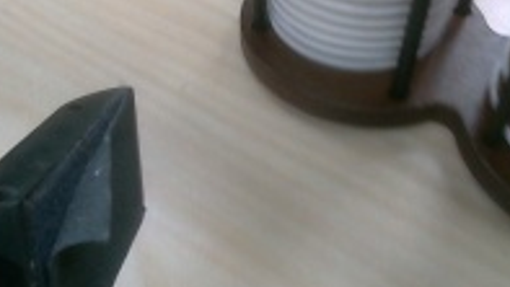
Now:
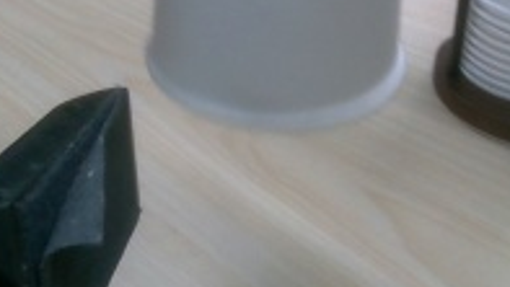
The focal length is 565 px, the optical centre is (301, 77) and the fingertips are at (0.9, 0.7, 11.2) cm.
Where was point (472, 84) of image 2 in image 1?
[281, 41]
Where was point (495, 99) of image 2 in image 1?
[308, 62]
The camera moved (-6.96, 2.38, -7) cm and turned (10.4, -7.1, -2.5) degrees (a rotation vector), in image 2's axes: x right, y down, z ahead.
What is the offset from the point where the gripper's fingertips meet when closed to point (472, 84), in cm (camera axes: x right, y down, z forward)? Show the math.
In image 1: (281, 41)
Lens distortion: small
Corrected for the turn = (281, 41) rotated by (-10.4, 7.1, 2.5) degrees = (351, 145)
Disparity in x = 351 - 472 = -121 px
Pixels from centre = 351 - 301 = 50 px
Depth = (focal length * move right - pixels from centre * move ahead) / disparity = (565 * (-6.96) - 50 * (-7)) / (-121) = (-3932.4 - (-350)) / (-121) = -3582.4 / (-121) = 29.6 cm
Right of the camera = (x - centre x) * depth / focal length = (472 - 301) * 29.6 / 565 = 9.0 cm
Down from the camera = (y - centre y) * depth / focal length = (84 - 77) * 29.6 / 565 = 0.4 cm
From the fingertips = (right, down, depth) - fingertips = (9.0, 0.4, 29.6) - (0.9, 0.7, 11.2) = (8.1, -0.3, 18.4) cm
Between the fingers? no
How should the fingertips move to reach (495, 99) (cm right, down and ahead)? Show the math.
In image 1: (308, 62)
Lens distortion: small
Corrected for the turn = (308, 62) rotated by (-10.4, 7.1, 2.5) degrees = (378, 168)
Disparity in x = 378 - 495 = -117 px
Pixels from centre = 378 - 301 = 77 px
Depth = (focal length * move right - pixels from centre * move ahead) / disparity = (565 * (-6.96) - 77 * (-7)) / (-117) = (-3932.4 - (-539)) / (-117) = -3393.4 / (-117) = 29.0 cm
Right of the camera = (x - centre x) * depth / focal length = (495 - 301) * 29.0 / 565 = 10.0 cm
Down from the camera = (y - centre y) * depth / focal length = (99 - 77) * 29.0 / 565 = 1.1 cm
From the fingertips = (right, down, depth) - fingertips = (10.0, 1.1, 29.0) - (0.9, 0.7, 11.2) = (9.1, 0.4, 17.8) cm
Between the fingers? no
